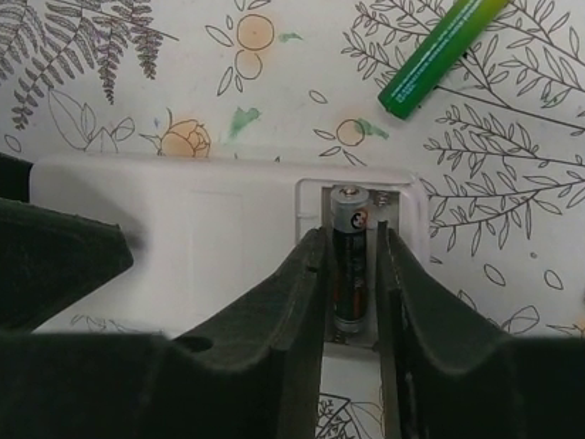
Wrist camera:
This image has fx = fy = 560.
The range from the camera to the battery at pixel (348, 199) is 0.146 meters.
